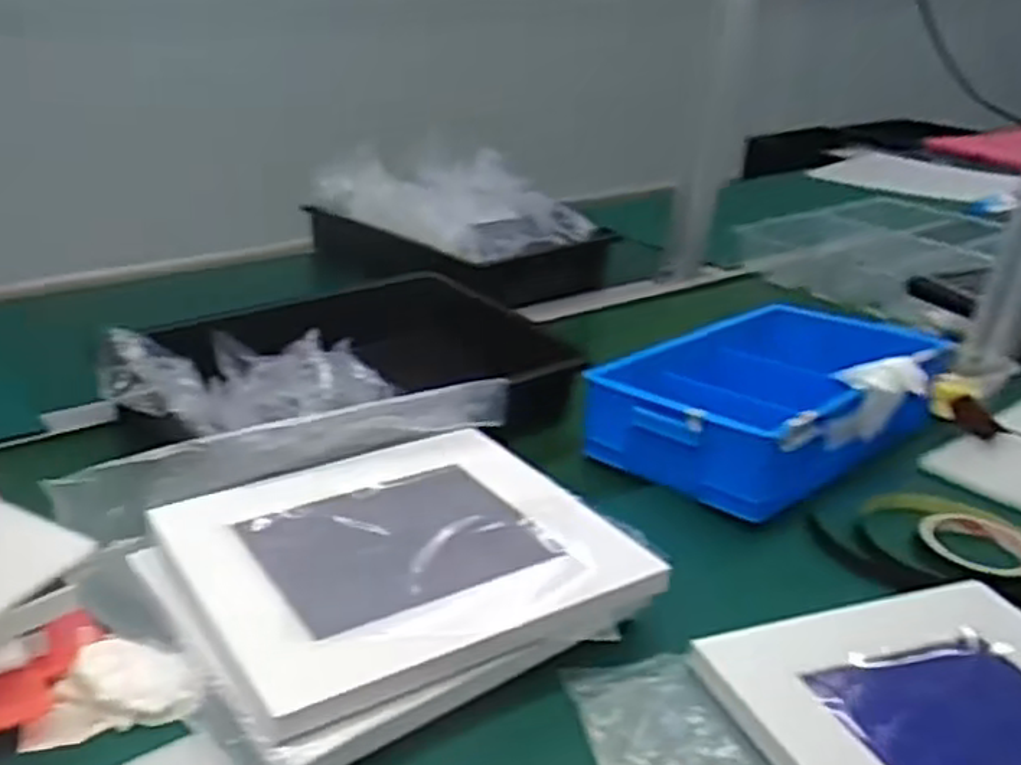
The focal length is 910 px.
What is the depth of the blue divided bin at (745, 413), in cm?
90.9
